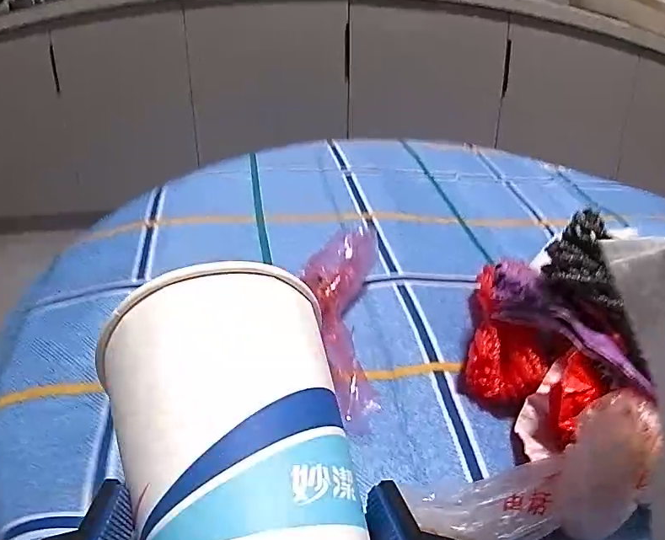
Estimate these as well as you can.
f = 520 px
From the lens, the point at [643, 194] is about 0.48 m away.
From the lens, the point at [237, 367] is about 0.11 m away.
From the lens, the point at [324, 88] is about 1.38 m away.
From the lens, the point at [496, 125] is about 1.42 m away.
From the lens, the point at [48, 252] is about 1.52 m away.
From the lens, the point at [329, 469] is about 0.11 m away.
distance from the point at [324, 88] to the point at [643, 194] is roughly 1.05 m
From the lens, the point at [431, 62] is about 1.33 m away.
